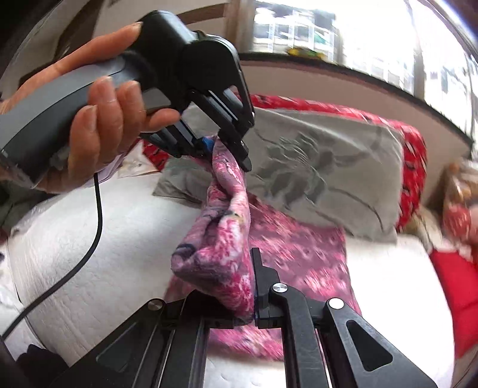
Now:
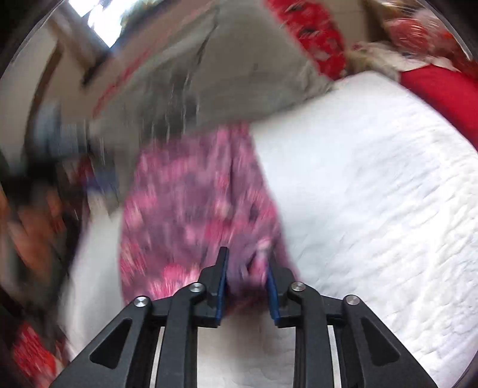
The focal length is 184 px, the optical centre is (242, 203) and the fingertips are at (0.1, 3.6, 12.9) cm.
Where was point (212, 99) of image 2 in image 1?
[334, 198]
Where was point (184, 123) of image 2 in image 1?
[302, 197]
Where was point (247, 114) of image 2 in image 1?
[346, 227]
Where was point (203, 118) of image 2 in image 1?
[319, 207]
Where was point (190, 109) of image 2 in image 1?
[315, 191]
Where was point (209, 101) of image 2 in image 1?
[331, 198]
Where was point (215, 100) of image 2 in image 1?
[336, 201]
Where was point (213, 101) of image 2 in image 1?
[335, 200]
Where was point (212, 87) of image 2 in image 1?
[341, 190]
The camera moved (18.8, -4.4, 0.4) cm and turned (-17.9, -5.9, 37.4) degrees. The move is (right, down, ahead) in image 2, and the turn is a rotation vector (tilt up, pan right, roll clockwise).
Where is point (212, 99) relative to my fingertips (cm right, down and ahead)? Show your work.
In image 1: (334, 198)
Lens distortion: too large to triangulate
Estimated depth ≈ 27.0 cm
Right of the camera ≈ -5.0 cm
Down from the camera ≈ -17.5 cm
From the fingertips = (right, down, depth) - fingertips = (-5.0, -17.5, 27.0) - (0.1, 3.6, 12.9) = (-5.1, -21.1, 14.1) cm
Between the fingers? no
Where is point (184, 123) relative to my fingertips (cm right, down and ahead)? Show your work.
In image 1: (302, 197)
Lens distortion: too large to triangulate
Estimated depth ≈ 29.5 cm
Right of the camera ≈ -10.3 cm
Down from the camera ≈ -14.3 cm
From the fingertips = (right, down, depth) - fingertips = (-10.3, -14.3, 29.5) - (0.1, 3.6, 12.9) = (-10.4, -17.9, 16.6) cm
Between the fingers? no
